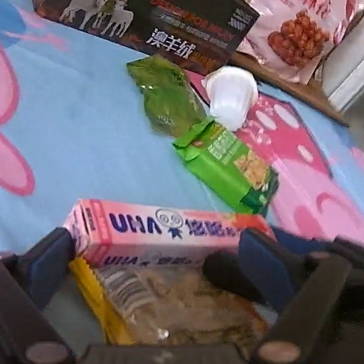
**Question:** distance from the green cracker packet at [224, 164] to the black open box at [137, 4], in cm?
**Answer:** ~15.3 centimeters

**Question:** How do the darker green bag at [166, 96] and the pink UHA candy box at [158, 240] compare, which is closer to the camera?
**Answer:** the pink UHA candy box

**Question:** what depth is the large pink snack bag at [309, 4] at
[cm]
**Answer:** ~46.9 centimeters

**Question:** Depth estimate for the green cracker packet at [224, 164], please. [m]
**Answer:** ~0.245 meters

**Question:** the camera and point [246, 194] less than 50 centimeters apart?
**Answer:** yep

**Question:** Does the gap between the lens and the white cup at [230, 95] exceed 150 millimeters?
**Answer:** yep

